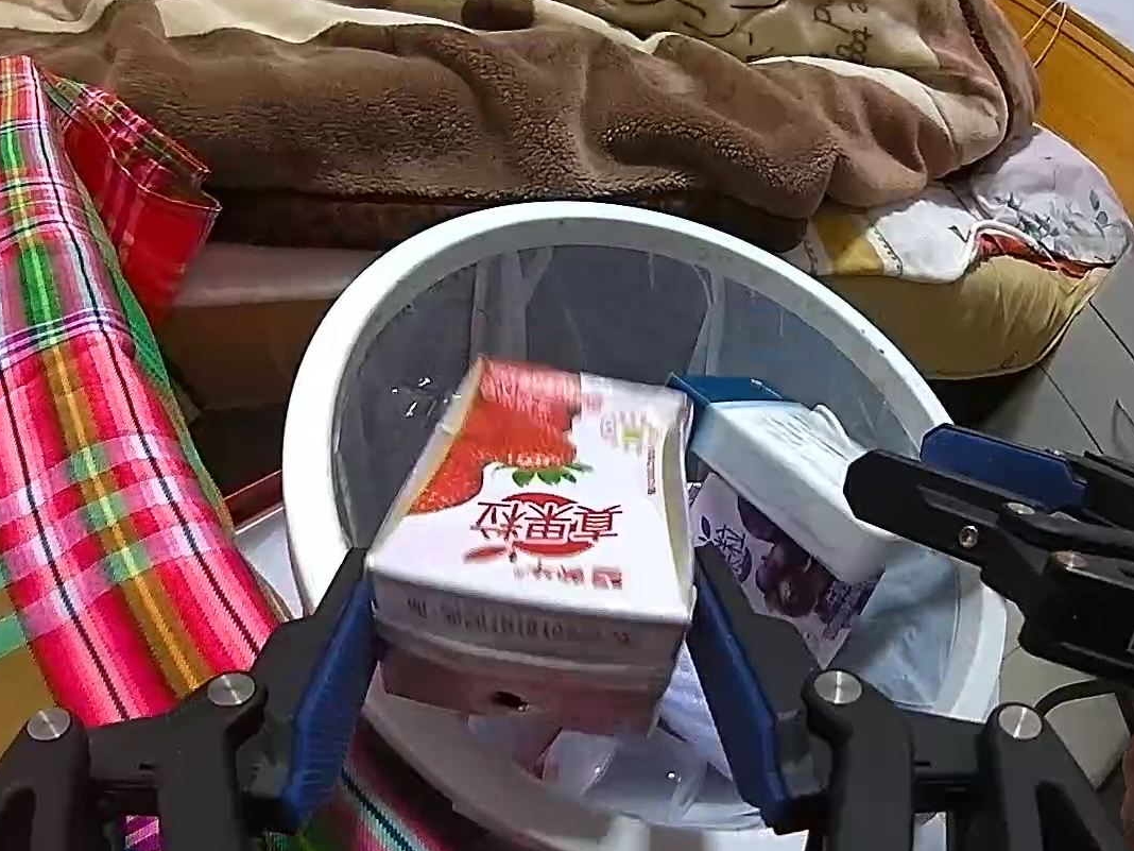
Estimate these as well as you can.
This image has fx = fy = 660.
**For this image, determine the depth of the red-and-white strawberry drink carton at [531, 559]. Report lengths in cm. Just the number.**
10.1

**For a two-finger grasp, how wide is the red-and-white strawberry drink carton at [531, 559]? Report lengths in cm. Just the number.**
5.0

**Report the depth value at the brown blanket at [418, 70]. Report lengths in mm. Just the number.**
426

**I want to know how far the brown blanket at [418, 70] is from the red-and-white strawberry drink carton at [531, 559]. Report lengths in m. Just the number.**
0.424

